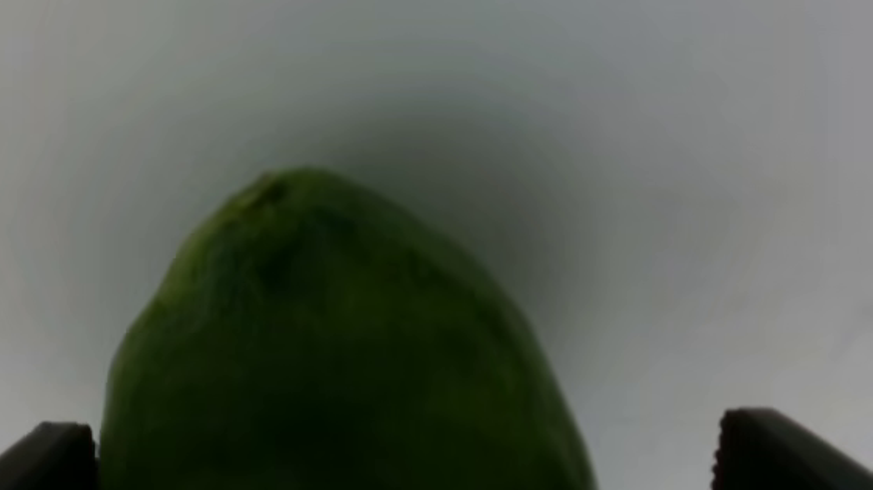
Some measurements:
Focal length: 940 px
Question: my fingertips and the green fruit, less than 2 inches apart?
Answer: Yes

